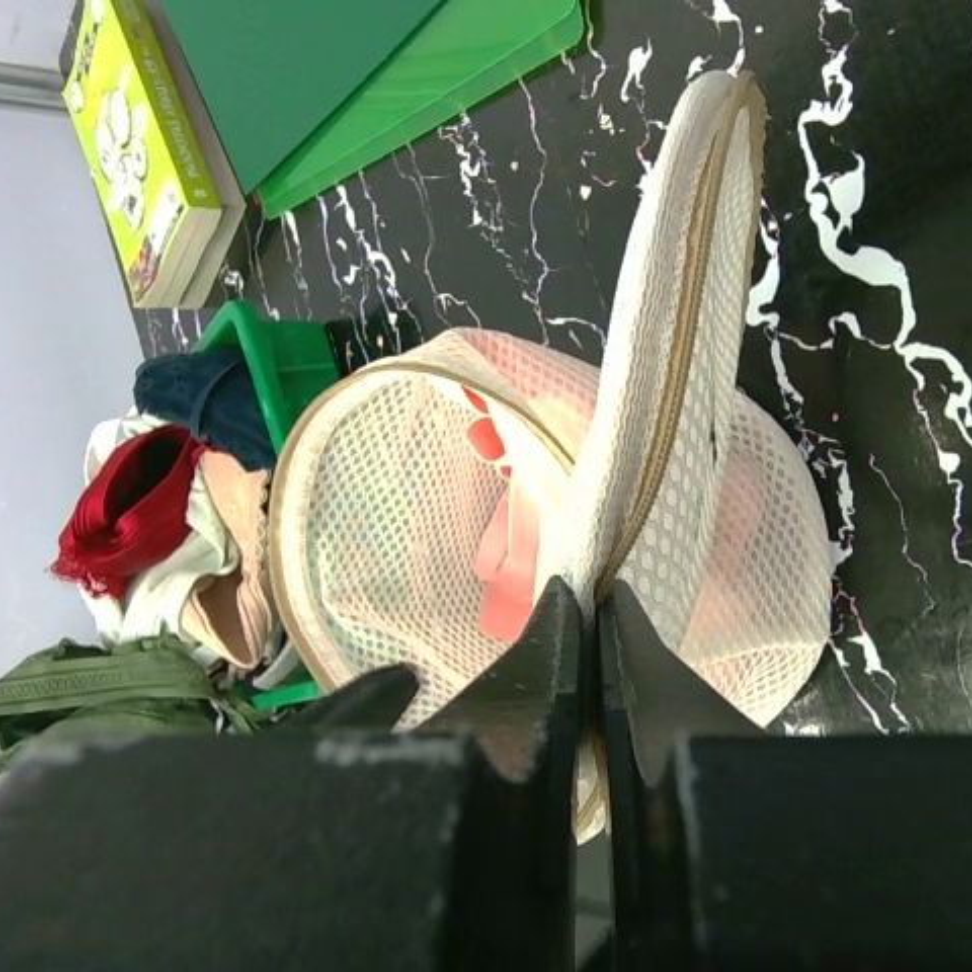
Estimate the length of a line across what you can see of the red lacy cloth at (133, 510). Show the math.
Actual span ≈ 6.8 cm
Edges: (92, 483), (180, 542)
Apparent span = sqrt((180 - 92)^2 + (542 - 483)^2) = 106 px
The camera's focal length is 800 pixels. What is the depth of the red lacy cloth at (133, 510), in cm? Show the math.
Distance from the camera = focal length * actual span / apparent span = 800 * 6.8 / 106 = 51.3 cm
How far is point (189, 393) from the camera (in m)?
0.453
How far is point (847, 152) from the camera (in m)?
0.266
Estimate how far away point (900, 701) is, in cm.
29.3
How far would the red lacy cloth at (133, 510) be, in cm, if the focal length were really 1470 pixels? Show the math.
Distance from the camera = focal length * actual span / apparent span = 1470 * 6.8 / 106 = 94.3 cm
